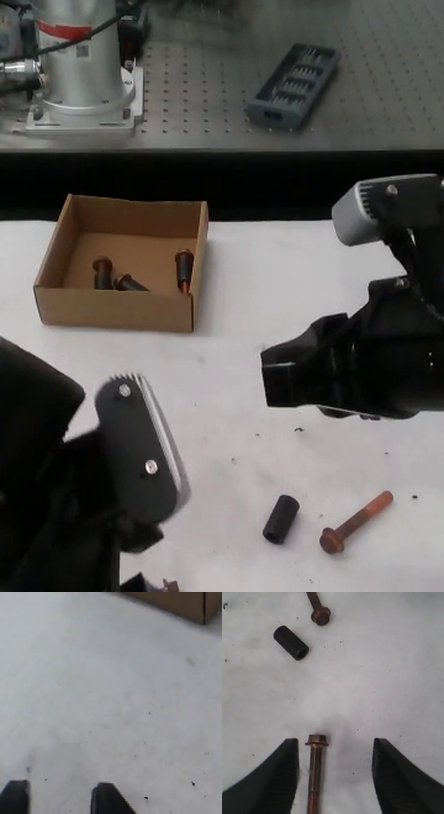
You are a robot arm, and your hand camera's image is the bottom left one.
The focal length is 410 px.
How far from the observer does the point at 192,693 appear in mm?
328

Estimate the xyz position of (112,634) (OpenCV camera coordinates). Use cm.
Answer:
(0.2, -6.2, 37.3)

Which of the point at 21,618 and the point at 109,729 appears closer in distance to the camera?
the point at 109,729

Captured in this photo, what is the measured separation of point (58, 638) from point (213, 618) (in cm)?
13.7

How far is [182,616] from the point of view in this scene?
0.364 m

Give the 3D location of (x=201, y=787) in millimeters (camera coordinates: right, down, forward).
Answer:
(61, 58, 293)

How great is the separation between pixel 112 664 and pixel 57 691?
0.178 feet

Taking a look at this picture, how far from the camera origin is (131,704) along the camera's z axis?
1.098ft

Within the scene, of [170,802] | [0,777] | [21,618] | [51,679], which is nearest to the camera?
[170,802]

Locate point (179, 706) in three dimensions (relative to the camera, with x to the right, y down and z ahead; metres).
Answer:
(0.052, 0.003, 0.325)

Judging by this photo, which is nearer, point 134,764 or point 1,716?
point 134,764

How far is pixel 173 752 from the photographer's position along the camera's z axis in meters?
0.309

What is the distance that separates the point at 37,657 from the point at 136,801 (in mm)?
165

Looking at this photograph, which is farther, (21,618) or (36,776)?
(21,618)

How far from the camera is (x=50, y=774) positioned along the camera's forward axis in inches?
12.61

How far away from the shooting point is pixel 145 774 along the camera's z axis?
1.000 ft

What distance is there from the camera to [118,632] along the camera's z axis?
1.223 feet

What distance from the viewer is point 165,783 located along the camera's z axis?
0.299 m

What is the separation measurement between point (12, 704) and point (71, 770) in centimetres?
8.8

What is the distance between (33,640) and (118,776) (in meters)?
0.165

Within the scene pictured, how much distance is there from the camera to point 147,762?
0.309 m

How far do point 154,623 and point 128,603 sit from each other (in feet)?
0.118

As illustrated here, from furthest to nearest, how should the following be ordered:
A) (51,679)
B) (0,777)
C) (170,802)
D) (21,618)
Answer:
(21,618), (51,679), (0,777), (170,802)
